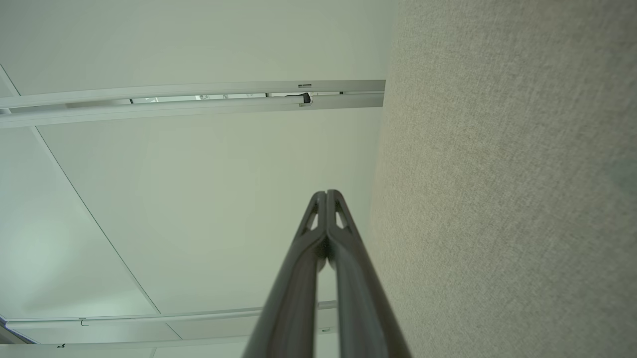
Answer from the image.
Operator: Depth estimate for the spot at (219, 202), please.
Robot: 85.7 centimetres
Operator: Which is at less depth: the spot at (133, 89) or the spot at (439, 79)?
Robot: The spot at (439, 79)
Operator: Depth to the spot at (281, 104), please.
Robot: 68.4 centimetres
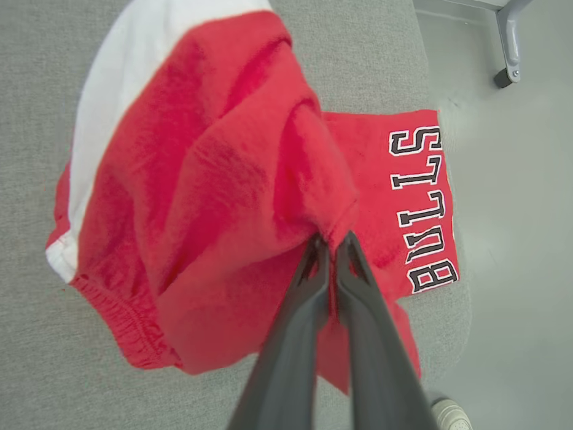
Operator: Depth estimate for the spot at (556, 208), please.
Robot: 77.8 centimetres
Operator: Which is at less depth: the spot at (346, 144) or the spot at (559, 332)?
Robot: The spot at (346, 144)
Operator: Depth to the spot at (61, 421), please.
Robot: 20.4 centimetres
